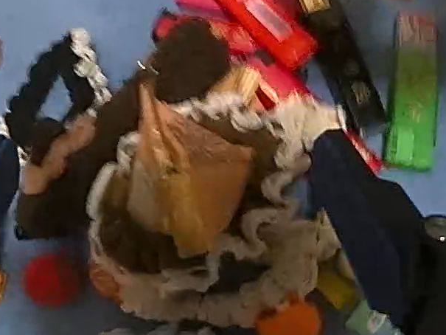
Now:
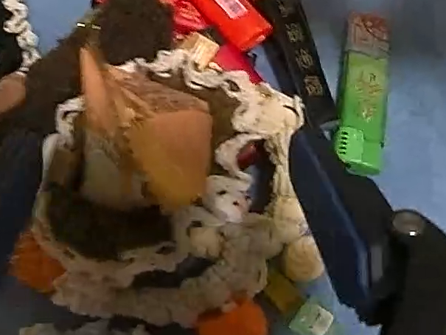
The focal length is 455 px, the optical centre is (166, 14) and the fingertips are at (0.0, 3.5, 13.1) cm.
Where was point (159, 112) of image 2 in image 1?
[195, 149]
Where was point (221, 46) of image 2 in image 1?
[270, 68]
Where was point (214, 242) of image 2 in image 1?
[263, 249]
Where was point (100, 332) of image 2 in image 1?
[169, 333]
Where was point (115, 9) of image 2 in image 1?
[170, 49]
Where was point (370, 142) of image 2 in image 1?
[421, 140]
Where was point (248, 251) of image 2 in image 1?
[297, 255]
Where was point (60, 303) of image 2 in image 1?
[127, 310]
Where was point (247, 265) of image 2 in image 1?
[297, 267]
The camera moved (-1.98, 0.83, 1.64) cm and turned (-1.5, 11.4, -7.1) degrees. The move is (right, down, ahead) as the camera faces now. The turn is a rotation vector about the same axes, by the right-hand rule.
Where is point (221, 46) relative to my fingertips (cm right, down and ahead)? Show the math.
In image 1: (270, 68)
Lens distortion: small
Corrected for the turn = (270, 68) rotated by (1.5, -11.4, 7.1) degrees = (171, 61)
Parallax in x = 171 − 221 = -50 px
Pixels from centre = 171 − 166 = 5 px
Depth = (focal length × move right − pixels from centre × move ahead) ÷ parallax = (455 × (-1.98) − 5 × 1.64) ÷ (-50) = (-900.9 − 8.2) ÷ (-50) = -909.1 ÷ (-50) = 18.2 cm
Right of the camera = (x − centre x) × depth ÷ focal length = (221 − 166) × 18.2 ÷ 455 = 2.2 cm
Down from the camera = (y − centre y) × depth ÷ focal length = (46 − 14) × 18.2 ÷ 455 = 1.3 cm
From the fingertips = (right, down, depth) − fingertips = (2.2, 1.3, 18.2) − (0.0, 3.5, 13.1) = (2.2, -2.2, 5.1) cm
Between the fingers? no
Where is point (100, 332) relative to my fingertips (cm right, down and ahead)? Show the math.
In image 1: (169, 333)
Lens distortion: too large to triangulate
Depth ≈ 12.6 cm
Right of the camera ≈ -2.3 cm
Down from the camera ≈ 10.8 cm
From the fingertips = (right, down, depth) − fingertips = (-2.3, 10.8, 12.6) − (0.0, 3.5, 13.1) = (-2.3, 7.3, -0.5) cm
Between the fingers? no
